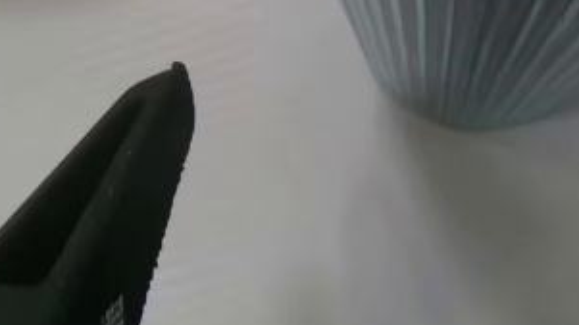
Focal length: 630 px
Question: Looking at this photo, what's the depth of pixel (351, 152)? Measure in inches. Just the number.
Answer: 7.2

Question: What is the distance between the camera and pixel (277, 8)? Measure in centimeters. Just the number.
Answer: 19.3

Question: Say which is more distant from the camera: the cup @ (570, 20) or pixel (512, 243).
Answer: pixel (512, 243)

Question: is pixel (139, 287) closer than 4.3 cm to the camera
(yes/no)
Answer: No

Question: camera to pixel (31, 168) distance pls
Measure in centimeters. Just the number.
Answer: 19.8

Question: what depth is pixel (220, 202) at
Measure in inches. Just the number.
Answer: 7.3

